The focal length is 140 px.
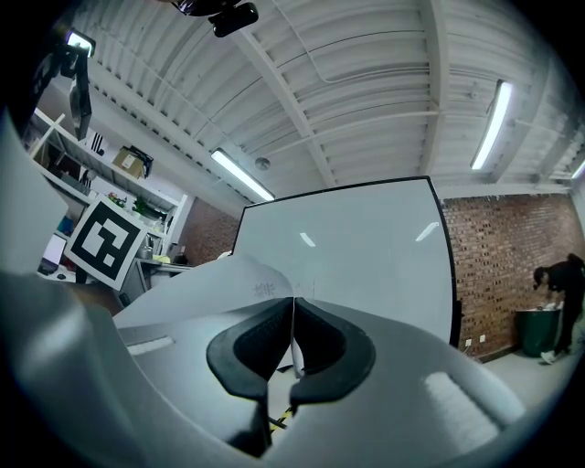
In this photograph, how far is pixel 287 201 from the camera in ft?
2.779

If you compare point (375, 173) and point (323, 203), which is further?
point (375, 173)

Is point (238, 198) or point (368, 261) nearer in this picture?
point (368, 261)

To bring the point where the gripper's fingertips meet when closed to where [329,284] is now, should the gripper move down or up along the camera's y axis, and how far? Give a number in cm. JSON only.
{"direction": "down", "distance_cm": 17.5}

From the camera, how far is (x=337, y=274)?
55.2 cm

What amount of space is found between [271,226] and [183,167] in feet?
7.842

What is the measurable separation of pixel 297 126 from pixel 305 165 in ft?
2.568

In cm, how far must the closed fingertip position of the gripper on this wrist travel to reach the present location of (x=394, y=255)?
55.2

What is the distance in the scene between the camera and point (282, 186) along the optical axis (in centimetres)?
255.4

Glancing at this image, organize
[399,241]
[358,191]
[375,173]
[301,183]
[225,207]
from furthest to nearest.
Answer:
1. [225,207]
2. [301,183]
3. [375,173]
4. [358,191]
5. [399,241]

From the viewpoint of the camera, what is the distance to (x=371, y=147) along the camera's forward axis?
1529 mm

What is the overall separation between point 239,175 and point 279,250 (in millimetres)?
1506

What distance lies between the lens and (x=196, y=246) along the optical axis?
4.404 meters

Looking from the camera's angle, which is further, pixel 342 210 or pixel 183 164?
pixel 183 164

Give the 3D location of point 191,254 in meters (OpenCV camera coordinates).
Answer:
(-3.770, 0.882, 4.453)

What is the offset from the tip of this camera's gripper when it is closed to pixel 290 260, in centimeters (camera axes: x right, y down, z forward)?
(-0.4, 9.8, 57.6)

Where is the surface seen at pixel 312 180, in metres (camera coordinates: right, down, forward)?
(0.347, -0.891, 2.337)

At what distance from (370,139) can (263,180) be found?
1855 mm

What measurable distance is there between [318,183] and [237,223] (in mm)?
2399

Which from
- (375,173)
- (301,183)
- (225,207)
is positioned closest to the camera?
(375,173)

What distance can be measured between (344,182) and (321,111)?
127.7cm

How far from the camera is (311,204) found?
2.473 ft

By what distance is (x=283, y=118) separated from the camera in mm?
1357

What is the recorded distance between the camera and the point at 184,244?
508.1cm

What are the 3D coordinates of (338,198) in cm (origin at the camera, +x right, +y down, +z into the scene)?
(23.9, -16.7, 68.4)

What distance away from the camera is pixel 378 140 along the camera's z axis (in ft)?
4.585

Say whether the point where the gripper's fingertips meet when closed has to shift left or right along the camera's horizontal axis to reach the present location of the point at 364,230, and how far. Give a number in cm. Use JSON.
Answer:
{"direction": "right", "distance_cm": 32.2}
